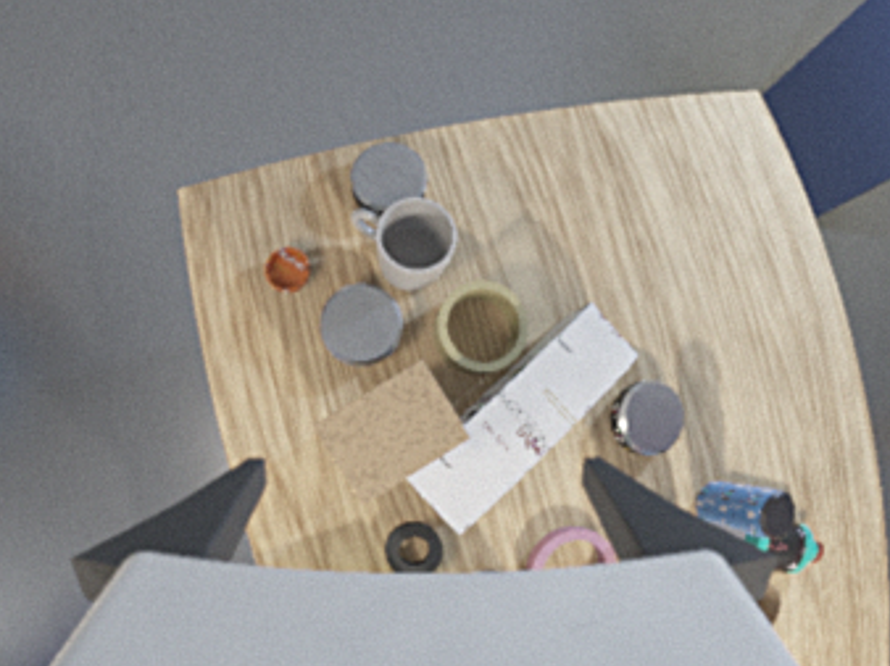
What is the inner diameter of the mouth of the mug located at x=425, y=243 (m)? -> 0.07 m
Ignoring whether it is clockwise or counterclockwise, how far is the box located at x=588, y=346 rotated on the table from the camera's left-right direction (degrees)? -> 43°
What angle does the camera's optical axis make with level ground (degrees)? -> 79°
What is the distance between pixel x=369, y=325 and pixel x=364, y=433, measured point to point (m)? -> 0.21 m
